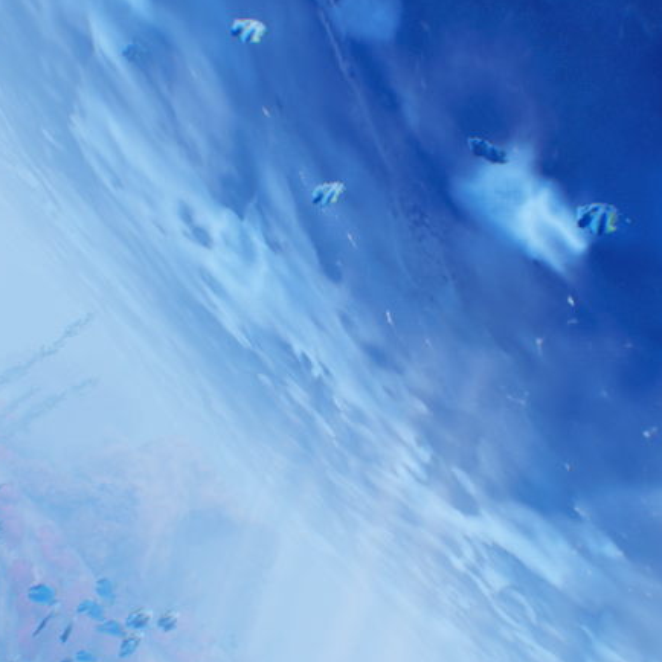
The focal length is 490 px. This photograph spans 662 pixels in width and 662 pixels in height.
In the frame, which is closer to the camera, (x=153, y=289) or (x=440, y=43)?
(x=440, y=43)

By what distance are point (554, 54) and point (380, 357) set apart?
9.22 m

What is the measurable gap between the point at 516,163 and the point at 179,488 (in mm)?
29377

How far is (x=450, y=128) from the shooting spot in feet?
24.7

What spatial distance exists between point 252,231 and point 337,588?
2490 inches

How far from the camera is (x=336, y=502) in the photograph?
30.8 metres

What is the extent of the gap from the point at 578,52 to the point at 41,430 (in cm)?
3788

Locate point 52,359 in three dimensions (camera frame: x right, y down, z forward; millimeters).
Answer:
(-25125, 2588, 45042)

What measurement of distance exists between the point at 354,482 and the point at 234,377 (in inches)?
353

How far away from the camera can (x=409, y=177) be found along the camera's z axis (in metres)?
8.77

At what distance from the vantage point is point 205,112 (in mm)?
12093

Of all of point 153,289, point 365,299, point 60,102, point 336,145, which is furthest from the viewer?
point 153,289

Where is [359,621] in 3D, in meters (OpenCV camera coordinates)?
(4.54, 46.15, 76.72)

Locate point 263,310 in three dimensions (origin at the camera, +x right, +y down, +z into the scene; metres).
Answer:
(-2.47, -0.74, 17.98)

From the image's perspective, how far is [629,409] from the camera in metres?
8.62

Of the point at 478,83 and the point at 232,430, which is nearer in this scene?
the point at 478,83

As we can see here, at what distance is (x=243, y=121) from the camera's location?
11.2m

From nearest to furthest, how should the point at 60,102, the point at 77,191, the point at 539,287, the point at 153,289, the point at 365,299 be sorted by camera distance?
the point at 539,287 < the point at 365,299 < the point at 60,102 < the point at 77,191 < the point at 153,289

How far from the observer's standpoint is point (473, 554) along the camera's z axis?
63.5ft

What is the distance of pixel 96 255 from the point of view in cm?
3202

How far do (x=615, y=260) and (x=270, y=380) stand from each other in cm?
1800

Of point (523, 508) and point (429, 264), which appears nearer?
point (429, 264)

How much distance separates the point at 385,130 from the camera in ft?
27.7
